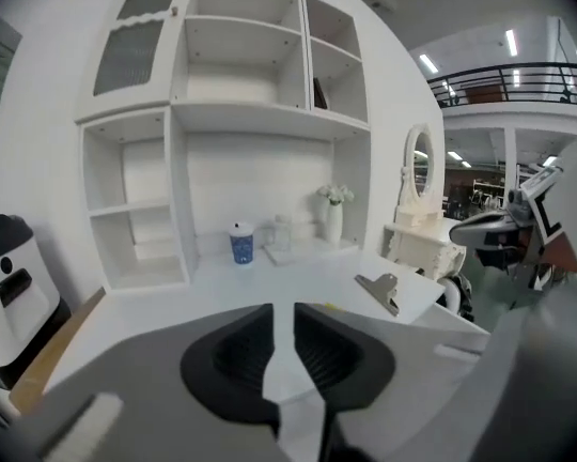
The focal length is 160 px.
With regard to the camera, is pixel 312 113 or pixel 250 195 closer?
pixel 312 113

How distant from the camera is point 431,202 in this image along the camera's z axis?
4.262 ft

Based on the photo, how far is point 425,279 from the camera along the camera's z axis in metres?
0.438

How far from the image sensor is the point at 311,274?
51.5 cm

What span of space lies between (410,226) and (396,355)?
131.0 centimetres

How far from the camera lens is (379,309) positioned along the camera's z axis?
343 mm

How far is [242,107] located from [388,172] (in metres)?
1.051

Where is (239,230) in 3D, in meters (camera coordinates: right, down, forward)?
(-0.159, -0.001, 0.511)

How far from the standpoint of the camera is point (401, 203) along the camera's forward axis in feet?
3.662

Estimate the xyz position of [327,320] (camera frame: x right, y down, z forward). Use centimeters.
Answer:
(2.1, 4.8, 7.9)

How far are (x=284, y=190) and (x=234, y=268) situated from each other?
410 millimetres

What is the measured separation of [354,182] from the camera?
686mm

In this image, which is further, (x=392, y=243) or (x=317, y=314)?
(x=392, y=243)

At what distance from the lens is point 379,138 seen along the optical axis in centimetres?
89.1

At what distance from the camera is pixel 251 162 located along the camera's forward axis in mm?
637

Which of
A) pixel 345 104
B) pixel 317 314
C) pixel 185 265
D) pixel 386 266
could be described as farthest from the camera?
pixel 345 104

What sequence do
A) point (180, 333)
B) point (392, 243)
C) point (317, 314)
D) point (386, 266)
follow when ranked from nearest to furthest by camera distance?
1. point (180, 333)
2. point (317, 314)
3. point (386, 266)
4. point (392, 243)

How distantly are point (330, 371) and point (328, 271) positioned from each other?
0.479m

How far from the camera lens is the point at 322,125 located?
52.6cm

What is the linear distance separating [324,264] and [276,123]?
0.541 metres

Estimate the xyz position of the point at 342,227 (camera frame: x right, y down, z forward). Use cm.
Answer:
(27.5, -1.8, 80.1)

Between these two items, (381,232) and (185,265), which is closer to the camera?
(185,265)

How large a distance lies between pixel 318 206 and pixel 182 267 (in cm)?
67.2
